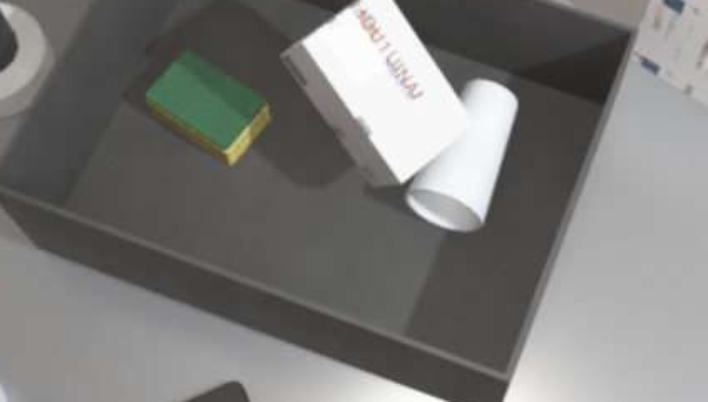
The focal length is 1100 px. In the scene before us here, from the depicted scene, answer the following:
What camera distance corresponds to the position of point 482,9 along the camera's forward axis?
35.30 inches

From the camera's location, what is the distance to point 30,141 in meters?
0.848

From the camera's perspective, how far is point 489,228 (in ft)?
2.969

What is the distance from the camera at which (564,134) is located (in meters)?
0.937

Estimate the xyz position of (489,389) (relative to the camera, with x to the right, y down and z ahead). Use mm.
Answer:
(96, 134, 767)

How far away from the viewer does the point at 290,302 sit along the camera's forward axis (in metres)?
0.769

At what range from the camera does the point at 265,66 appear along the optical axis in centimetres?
97.9

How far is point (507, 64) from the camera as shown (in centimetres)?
95.3

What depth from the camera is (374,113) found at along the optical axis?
798 mm

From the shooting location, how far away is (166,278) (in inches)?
33.31

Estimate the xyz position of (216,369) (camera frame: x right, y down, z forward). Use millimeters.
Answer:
(-108, 133, 871)
